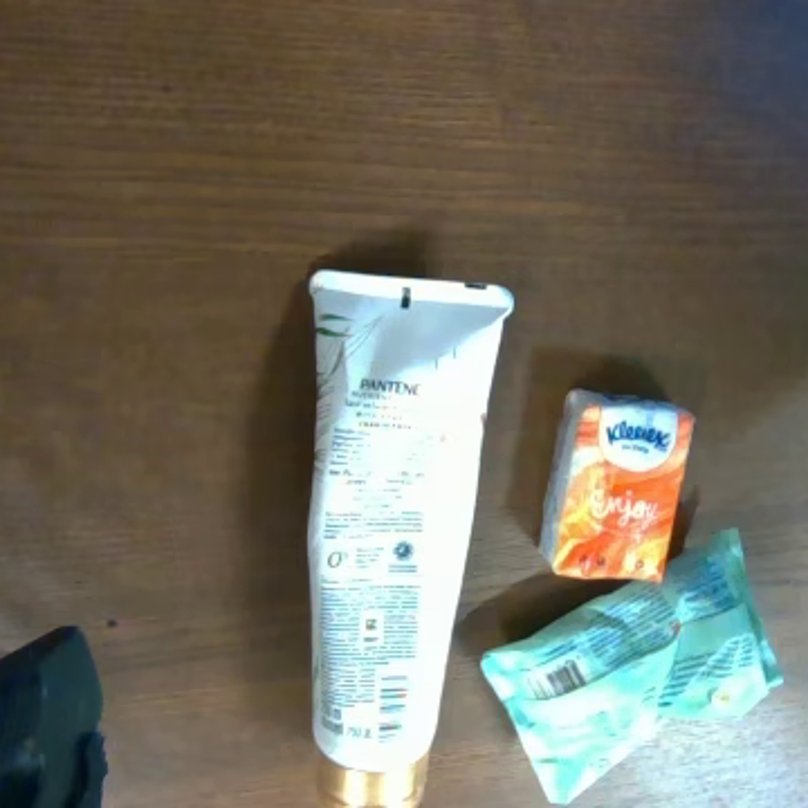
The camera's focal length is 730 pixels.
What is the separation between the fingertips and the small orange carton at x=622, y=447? 20.9 centimetres
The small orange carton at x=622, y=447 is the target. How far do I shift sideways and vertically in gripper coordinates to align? right 6.5 centimetres; down 7.2 centimetres
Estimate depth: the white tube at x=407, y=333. 26.3 centimetres
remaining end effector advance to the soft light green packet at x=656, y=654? 16.2 centimetres
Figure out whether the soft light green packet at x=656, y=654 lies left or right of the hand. right
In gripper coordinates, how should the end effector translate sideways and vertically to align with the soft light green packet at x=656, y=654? right 8.4 centimetres; down 16.0 centimetres
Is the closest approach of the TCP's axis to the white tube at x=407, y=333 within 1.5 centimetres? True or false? false
